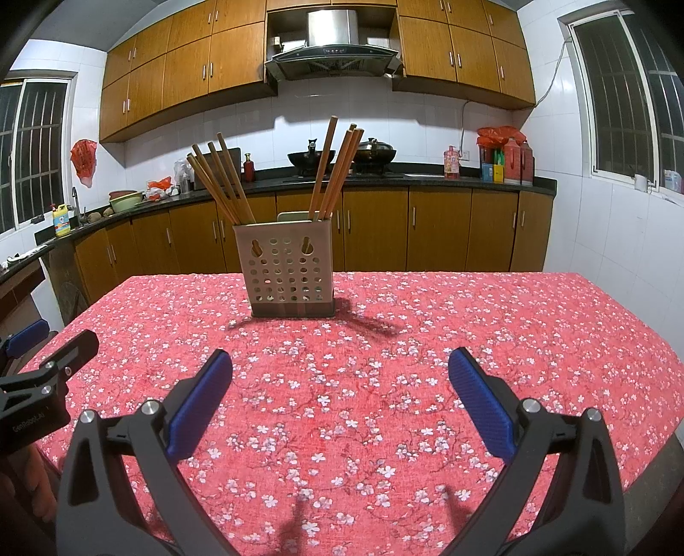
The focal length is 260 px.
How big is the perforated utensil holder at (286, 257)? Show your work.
Actual span ≈ 15.6 cm
Opposite edges: (281, 213), (286, 317)
Apparent span = √((286 − 281)² + (317 − 213)²) = 104 px
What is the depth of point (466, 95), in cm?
149.0
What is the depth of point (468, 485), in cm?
13.9
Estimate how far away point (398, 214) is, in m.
1.45
